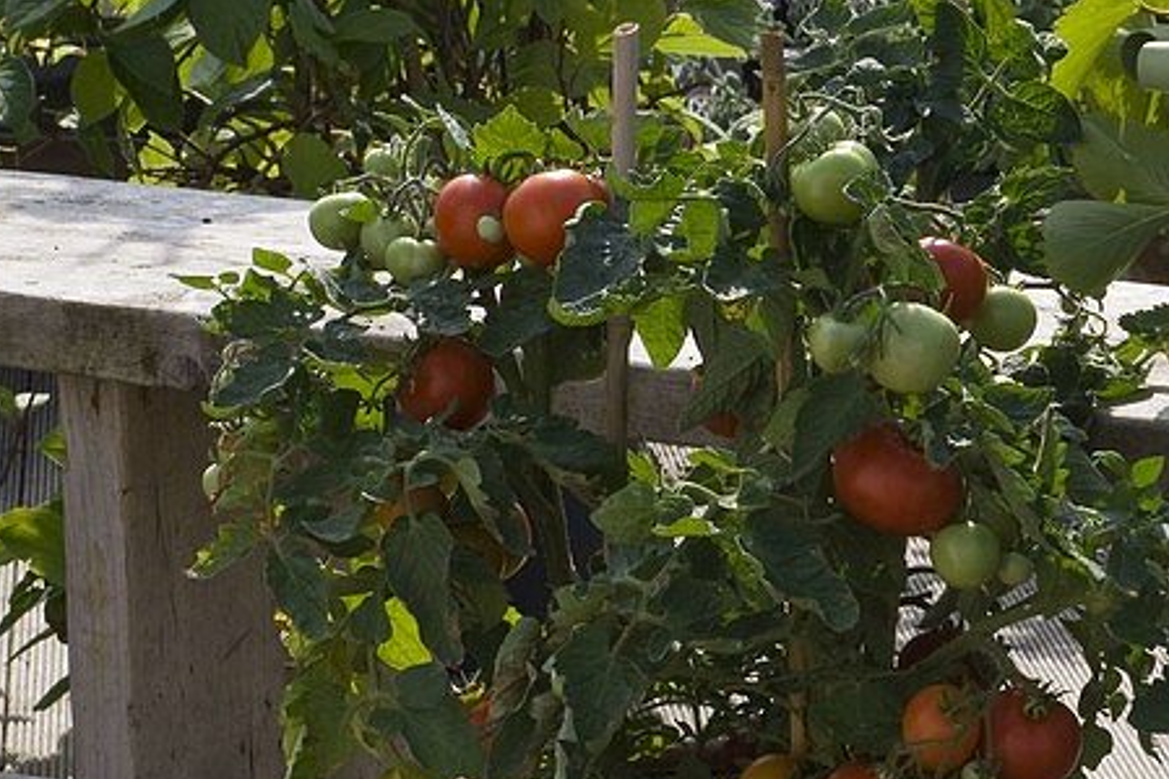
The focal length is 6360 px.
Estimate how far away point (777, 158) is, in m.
3.43
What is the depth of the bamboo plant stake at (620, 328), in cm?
364.2
